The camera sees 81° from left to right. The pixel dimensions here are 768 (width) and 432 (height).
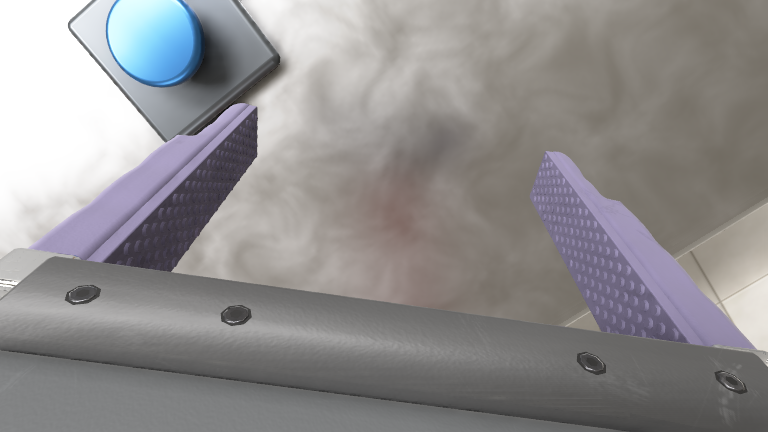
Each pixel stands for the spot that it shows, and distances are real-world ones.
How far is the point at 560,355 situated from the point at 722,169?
0.329 m

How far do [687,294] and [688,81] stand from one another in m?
0.254

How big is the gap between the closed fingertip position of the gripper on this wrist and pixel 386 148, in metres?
0.113

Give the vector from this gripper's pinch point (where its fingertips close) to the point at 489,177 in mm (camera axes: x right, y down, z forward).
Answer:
(69, 1, 117)

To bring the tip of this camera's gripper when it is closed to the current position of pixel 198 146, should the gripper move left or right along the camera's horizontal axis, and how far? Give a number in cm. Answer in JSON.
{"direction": "left", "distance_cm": 6.8}

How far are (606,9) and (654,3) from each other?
0.031 metres

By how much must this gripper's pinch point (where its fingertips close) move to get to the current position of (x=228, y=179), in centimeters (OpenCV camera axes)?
(-6.5, 1.5, -3.7)

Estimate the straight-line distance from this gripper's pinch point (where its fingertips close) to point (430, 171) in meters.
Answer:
0.119

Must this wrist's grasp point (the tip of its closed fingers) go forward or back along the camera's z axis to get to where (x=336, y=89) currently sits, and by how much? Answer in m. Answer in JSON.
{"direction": "forward", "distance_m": 0.101}

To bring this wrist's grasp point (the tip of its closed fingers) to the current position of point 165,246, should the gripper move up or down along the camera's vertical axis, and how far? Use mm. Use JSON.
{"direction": "down", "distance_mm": 37}

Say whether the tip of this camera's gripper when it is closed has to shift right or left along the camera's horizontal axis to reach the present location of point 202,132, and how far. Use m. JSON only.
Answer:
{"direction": "left", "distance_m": 0.072}

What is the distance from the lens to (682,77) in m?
0.305

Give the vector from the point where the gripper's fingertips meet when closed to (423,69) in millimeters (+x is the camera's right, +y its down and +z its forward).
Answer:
(20, -70, 98)

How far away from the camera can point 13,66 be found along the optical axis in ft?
0.996

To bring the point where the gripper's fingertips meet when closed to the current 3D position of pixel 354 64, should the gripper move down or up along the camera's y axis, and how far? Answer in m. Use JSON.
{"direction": "up", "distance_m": 0.073}

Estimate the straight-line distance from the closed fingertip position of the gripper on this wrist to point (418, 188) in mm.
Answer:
121

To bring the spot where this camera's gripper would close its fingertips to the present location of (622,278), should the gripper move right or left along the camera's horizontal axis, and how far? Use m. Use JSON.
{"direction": "right", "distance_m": 0.061}

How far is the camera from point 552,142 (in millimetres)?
317

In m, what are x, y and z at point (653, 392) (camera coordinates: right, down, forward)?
(0.042, 0.028, 0.071)

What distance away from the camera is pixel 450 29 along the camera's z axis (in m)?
0.297
